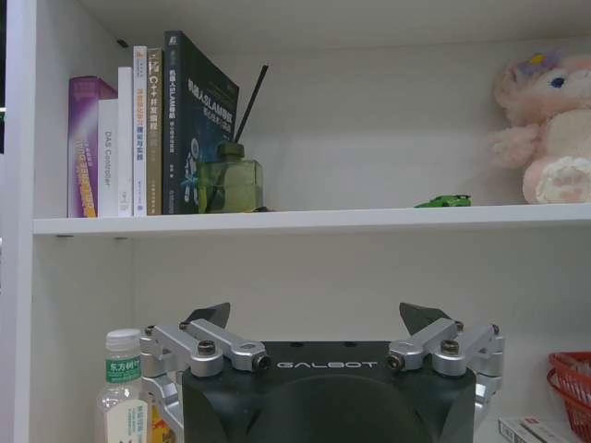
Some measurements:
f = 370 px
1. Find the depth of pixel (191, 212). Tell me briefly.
The depth is 51.8 centimeters.
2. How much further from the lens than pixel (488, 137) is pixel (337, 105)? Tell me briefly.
by 10.4 centimeters
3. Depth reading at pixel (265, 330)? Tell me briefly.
Looks like 65.0 centimeters.
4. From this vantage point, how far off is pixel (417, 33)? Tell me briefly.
Maybe 61.9 centimeters.
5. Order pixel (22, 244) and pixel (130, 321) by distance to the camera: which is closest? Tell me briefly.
Pixel (22, 244) is the nearer one.
